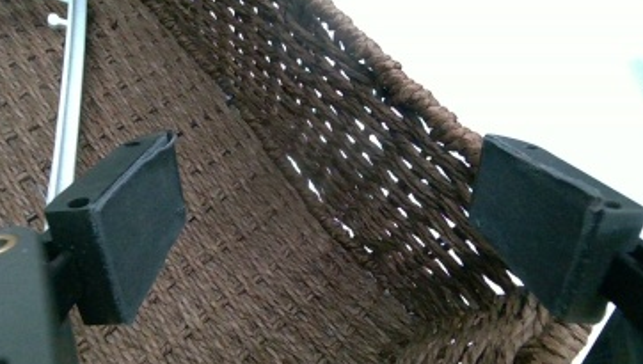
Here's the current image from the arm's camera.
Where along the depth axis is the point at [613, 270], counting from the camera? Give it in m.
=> 0.073 m
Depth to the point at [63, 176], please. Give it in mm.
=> 209 mm
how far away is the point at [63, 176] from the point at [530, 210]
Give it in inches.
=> 8.9 in
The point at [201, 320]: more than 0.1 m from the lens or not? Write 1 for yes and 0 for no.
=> 1
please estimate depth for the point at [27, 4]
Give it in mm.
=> 262 mm
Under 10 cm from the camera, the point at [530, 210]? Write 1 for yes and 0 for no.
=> 1
